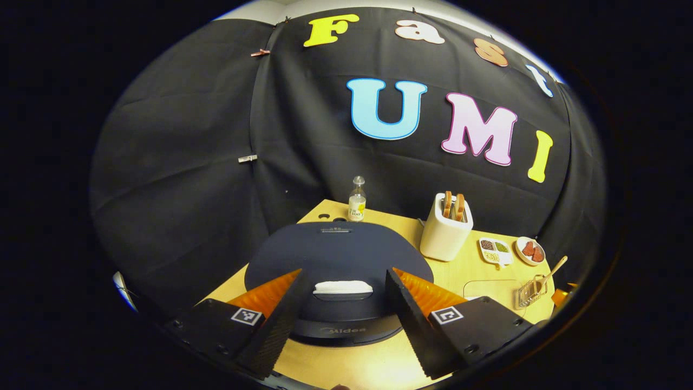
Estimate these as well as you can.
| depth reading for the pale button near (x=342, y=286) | 13.9 cm |
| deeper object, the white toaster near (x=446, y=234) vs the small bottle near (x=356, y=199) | the small bottle |
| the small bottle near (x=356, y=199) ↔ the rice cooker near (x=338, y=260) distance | 44.4 cm |
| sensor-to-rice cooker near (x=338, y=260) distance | 17.6 cm |
